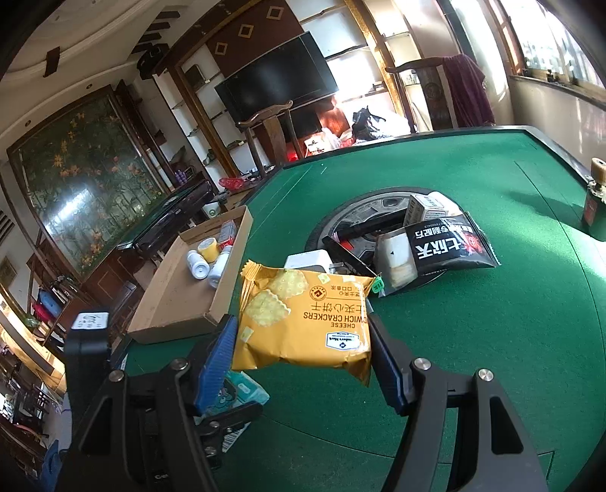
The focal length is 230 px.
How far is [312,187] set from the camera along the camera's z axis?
20.76 inches

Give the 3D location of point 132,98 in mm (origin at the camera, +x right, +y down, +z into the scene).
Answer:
(-2621, -2456, 2277)

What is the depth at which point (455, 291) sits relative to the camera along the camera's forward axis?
18.4cm

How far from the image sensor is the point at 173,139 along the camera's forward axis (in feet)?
9.360

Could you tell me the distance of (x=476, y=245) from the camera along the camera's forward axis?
7.03 inches

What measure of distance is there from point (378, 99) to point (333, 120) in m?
0.511

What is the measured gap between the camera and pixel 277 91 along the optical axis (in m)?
1.876

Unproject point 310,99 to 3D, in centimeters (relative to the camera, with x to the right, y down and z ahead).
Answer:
(9.8, -148.8, 185.5)

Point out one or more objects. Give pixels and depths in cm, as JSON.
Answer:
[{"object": "black snack bag", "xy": [447, 246], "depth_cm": 18.3}, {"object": "yellow cheese cracker packet", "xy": [287, 302], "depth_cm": 10.8}]

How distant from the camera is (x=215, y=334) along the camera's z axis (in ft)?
0.304

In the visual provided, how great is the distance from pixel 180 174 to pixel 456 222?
3.639 metres

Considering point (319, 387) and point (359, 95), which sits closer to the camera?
point (319, 387)

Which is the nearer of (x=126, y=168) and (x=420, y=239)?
(x=420, y=239)

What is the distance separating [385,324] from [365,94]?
2251 millimetres

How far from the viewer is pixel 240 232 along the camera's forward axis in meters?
0.411

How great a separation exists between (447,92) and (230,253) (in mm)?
1252

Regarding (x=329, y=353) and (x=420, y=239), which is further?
(x=420, y=239)

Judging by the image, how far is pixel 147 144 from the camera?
265.3cm
